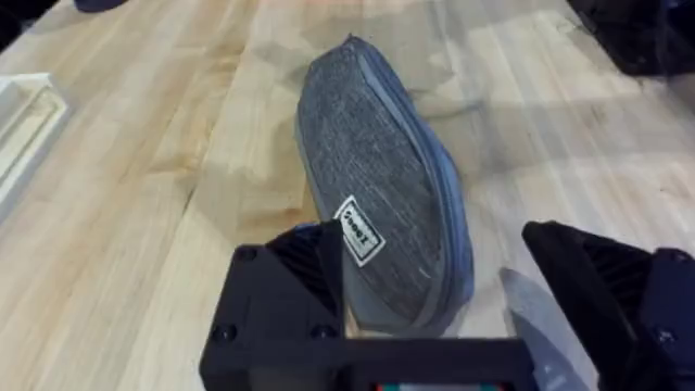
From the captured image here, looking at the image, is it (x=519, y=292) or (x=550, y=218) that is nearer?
(x=519, y=292)

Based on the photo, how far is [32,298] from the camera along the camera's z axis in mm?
261

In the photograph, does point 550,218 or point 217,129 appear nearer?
point 550,218

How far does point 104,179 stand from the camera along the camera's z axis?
1.079 ft

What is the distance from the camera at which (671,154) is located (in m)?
0.299

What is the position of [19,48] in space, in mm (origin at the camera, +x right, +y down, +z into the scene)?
(-409, -190, 497)

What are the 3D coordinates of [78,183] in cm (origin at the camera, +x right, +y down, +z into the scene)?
(-22.2, -1.4, 32.9)

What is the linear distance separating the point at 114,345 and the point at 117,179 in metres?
0.148

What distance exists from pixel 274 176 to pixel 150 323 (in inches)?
5.33

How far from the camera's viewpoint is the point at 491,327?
225 millimetres

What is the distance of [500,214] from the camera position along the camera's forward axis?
27.5cm

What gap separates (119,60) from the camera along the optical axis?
1.505ft

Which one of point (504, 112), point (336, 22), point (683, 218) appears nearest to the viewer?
point (683, 218)

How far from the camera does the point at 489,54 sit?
408 millimetres

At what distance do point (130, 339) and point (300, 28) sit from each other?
38.2cm

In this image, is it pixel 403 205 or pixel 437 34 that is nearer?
pixel 403 205

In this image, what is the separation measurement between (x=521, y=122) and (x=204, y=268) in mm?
278

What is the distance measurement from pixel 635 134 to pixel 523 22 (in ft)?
0.652

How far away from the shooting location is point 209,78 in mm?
418

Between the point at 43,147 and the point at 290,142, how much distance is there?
0.733 ft

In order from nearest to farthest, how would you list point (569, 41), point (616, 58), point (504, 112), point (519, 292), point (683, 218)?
1. point (519, 292)
2. point (683, 218)
3. point (504, 112)
4. point (616, 58)
5. point (569, 41)

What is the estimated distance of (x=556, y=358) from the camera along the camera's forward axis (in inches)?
8.31

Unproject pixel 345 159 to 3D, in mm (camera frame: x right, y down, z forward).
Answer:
(1, -23, 229)
